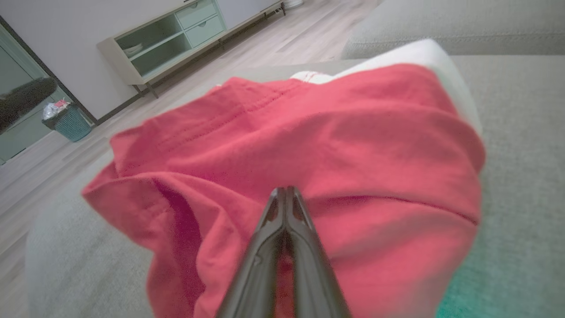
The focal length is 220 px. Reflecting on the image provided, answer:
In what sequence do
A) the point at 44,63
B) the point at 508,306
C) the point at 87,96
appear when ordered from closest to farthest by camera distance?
the point at 508,306 < the point at 44,63 < the point at 87,96

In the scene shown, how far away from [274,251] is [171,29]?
239.2 centimetres

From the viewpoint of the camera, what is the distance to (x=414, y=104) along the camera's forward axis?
0.087 meters

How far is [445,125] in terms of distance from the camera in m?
0.085

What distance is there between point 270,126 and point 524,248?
0.397 ft

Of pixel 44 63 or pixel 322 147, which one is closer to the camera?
pixel 322 147

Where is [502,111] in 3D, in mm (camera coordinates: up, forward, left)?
(44, 141, -148)

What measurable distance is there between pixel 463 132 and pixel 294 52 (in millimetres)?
1720

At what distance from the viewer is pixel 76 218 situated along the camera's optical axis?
245mm

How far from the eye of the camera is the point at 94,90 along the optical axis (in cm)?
171.0

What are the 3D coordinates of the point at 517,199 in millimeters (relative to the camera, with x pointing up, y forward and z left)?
(-11, 100, -113)

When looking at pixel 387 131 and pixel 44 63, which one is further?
pixel 44 63

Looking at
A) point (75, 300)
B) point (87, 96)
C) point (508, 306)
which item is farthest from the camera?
point (87, 96)

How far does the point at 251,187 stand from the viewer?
104 mm

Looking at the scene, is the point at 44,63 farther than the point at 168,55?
No

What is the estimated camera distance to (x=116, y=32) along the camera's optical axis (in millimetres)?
1701

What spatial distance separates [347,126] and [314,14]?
9.102ft

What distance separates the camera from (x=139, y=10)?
1.773 metres

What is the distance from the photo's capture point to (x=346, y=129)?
0.091m

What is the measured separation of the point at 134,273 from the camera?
0.157 meters

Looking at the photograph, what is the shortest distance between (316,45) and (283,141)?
67.53 inches

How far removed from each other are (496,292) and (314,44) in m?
1.804

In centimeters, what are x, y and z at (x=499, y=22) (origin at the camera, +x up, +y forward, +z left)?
(23.7, 31.0, -33.2)
